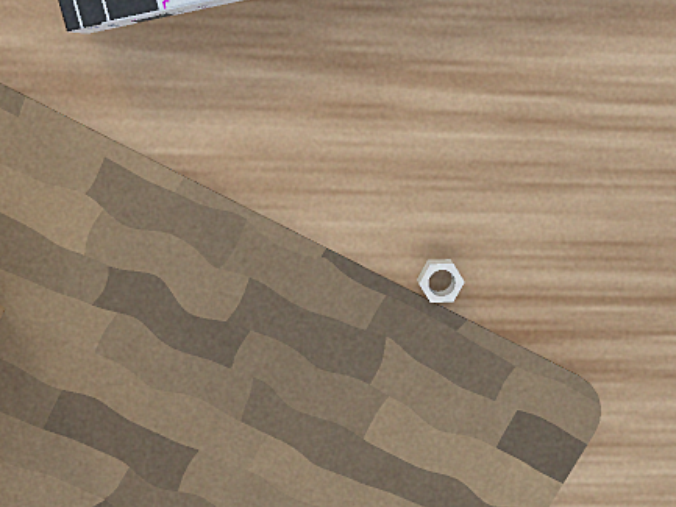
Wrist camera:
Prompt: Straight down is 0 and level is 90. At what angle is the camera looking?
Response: 12°

